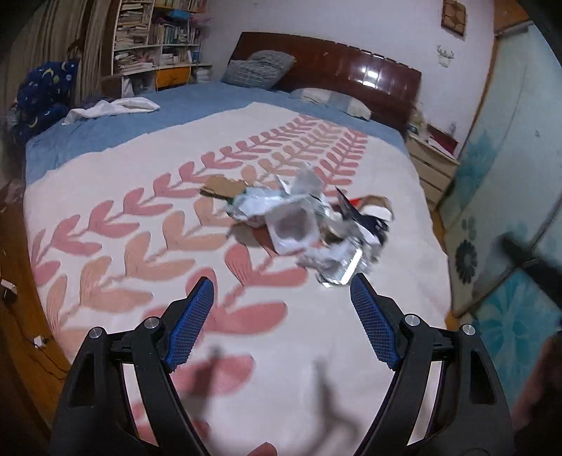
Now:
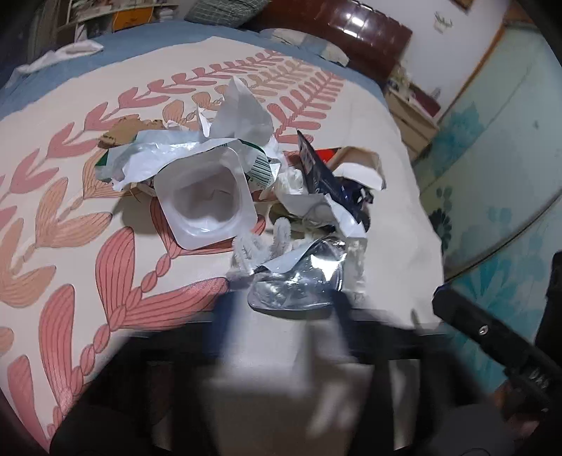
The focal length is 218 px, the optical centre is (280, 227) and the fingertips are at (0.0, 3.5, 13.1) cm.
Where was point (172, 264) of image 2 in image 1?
[273, 260]
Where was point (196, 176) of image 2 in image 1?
[286, 214]
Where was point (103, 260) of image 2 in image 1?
[228, 257]
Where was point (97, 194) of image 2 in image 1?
[212, 223]
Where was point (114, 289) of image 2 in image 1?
[241, 269]
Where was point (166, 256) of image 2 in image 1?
[269, 257]
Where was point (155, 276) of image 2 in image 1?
[264, 265]
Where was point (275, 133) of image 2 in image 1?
[322, 189]
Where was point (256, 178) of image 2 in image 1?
[319, 215]
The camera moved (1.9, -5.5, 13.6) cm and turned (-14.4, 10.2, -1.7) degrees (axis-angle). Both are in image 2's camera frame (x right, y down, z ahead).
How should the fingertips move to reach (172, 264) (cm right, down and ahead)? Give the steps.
In image 1: (273, 260)
Lens distortion: too large to triangulate
Depth by eye: about 14.3 cm
Right of the camera: about -7.8 cm
Down from the camera: about 2.7 cm
From the fingertips = (right, down, depth) - fingertips = (-7.8, 2.7, 14.3) - (0.0, 3.5, 13.1) = (-7.8, -0.8, 1.2) cm
Would closing now pinch that exact spot? no
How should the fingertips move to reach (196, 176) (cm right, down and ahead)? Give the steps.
In image 1: (286, 214)
Lens distortion: too large to triangulate
Depth by eye: about 14.8 cm
Right of the camera: about -6.1 cm
Down from the camera: about -3.7 cm
From the fingertips = (right, down, depth) - fingertips = (-6.1, -3.7, 14.8) - (0.0, 3.5, 13.1) = (-6.1, -7.2, 1.7) cm
Would closing now pinch that exact spot? no
